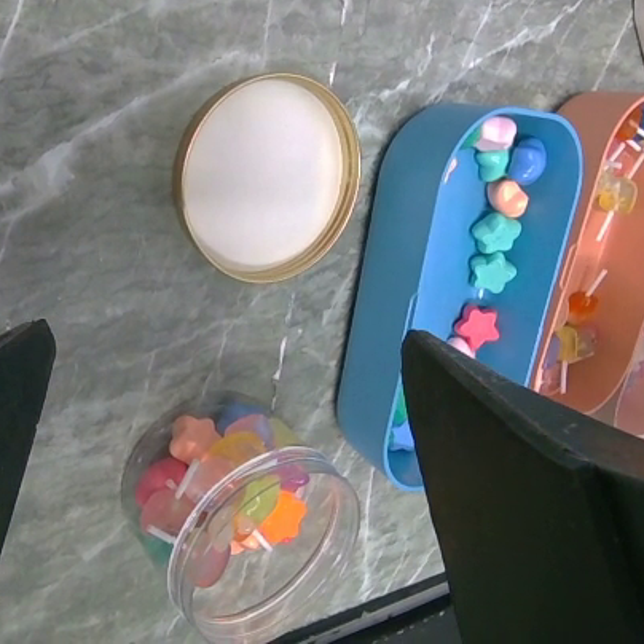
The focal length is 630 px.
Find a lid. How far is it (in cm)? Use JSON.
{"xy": [270, 153], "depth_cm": 25.7}
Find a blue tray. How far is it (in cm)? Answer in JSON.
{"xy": [429, 196], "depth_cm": 25.8}
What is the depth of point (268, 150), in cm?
25.6
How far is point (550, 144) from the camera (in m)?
0.302
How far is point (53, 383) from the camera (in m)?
0.240
